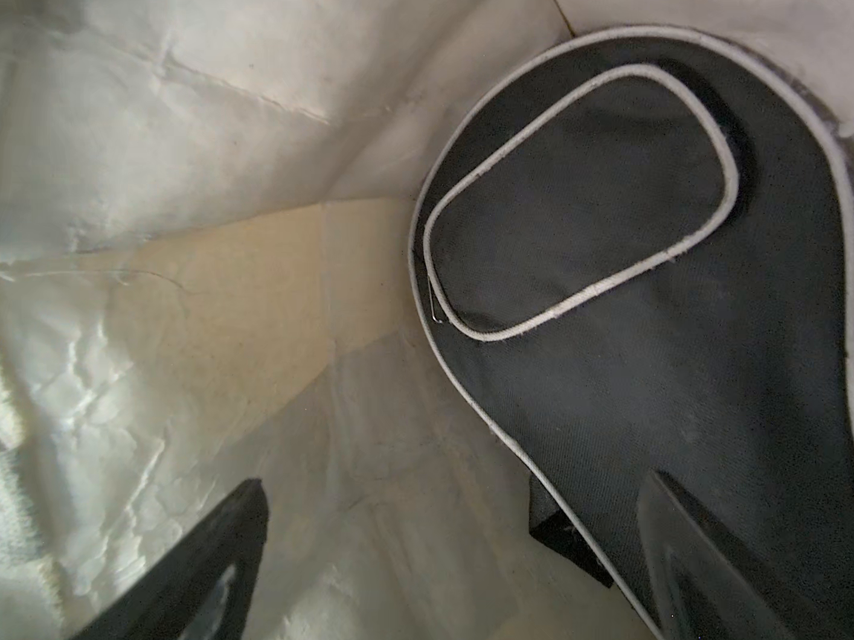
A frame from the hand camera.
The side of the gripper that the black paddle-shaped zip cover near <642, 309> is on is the right.
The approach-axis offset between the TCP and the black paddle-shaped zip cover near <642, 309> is ten centimetres.
